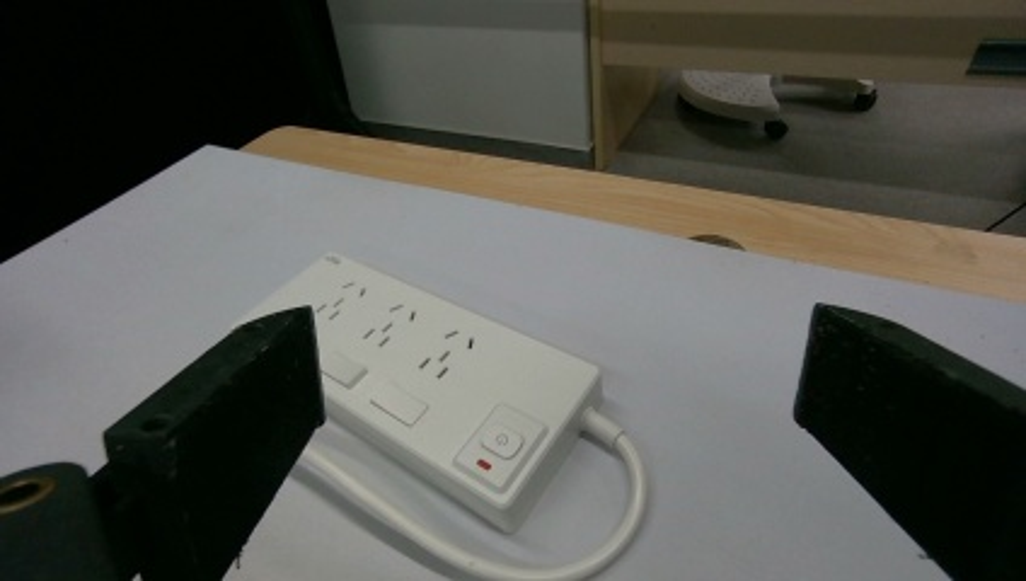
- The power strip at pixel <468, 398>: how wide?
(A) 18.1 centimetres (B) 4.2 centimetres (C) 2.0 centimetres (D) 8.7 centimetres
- D
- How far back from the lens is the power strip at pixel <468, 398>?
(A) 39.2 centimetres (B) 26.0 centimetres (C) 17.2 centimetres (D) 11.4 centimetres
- B
